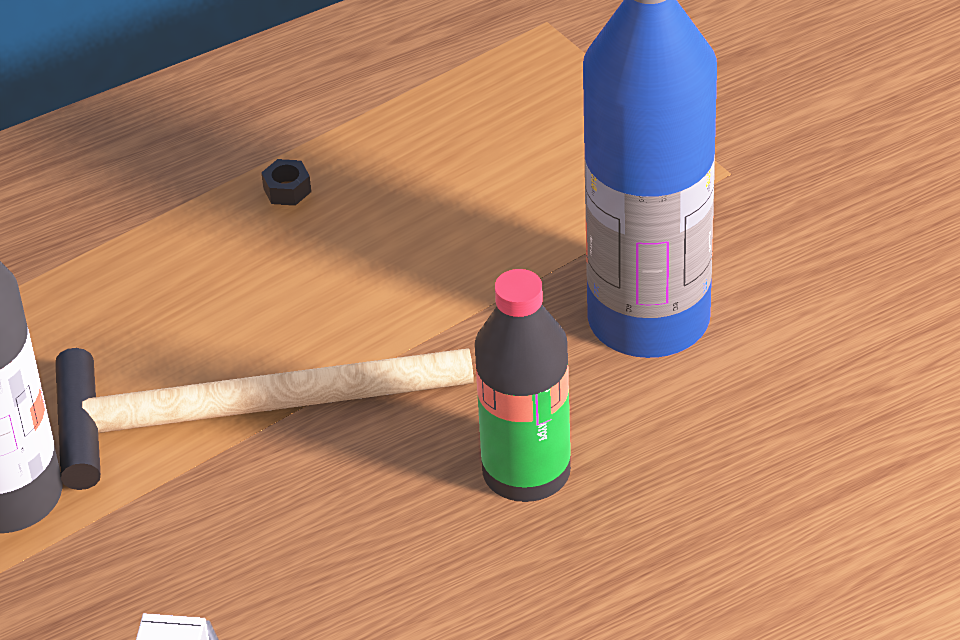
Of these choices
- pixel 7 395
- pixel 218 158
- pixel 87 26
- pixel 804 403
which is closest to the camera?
pixel 7 395

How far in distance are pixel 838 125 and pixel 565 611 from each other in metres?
0.513

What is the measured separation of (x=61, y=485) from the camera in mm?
1879

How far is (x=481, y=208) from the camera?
6.759 feet

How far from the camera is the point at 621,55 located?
69.95 inches

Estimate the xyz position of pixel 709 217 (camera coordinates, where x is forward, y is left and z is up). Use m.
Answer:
(1.885, -0.157, 0.070)

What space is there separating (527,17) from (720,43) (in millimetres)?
157

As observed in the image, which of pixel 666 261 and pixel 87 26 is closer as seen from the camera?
pixel 666 261

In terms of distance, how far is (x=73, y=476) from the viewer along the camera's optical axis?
1.870 metres

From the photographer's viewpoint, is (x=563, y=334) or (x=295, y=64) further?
(x=295, y=64)

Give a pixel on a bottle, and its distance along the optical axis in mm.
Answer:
(523, 393), 1781 mm

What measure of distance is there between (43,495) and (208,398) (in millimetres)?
134

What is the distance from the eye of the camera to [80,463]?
186.2 cm

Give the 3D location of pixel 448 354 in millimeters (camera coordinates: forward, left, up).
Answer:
(1920, 22, -24)

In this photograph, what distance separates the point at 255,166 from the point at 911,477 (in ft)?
1.864

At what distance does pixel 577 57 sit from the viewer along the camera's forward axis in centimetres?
217.8

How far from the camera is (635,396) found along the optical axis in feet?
6.301

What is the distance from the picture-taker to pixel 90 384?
1.921m
